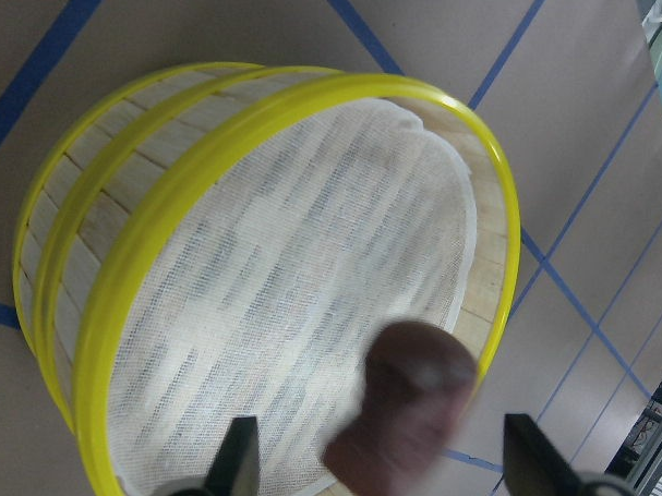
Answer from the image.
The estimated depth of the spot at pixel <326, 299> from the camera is 24.8 centimeters.
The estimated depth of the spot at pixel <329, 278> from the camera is 24.4 centimeters.
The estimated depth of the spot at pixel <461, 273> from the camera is 29.0 centimeters.
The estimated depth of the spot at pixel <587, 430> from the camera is 84.4 centimeters.
